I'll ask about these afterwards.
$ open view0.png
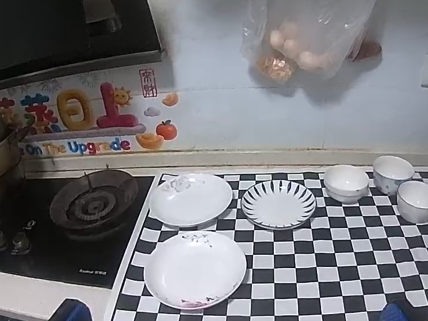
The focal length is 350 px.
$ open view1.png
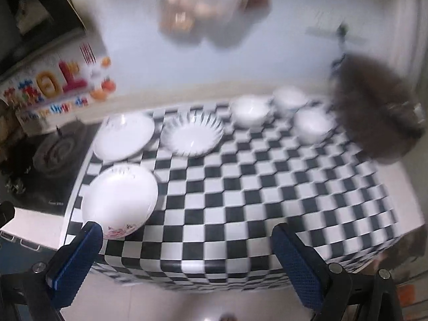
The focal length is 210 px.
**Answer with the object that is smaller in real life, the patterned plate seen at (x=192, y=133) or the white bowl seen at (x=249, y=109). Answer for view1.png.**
white bowl

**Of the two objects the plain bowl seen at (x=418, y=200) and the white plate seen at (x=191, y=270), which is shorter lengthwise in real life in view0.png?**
plain bowl

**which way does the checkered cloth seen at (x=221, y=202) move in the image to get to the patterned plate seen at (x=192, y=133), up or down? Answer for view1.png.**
up

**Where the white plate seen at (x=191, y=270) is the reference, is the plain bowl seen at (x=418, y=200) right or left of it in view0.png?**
right

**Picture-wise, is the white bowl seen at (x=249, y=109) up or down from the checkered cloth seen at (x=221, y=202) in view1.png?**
up

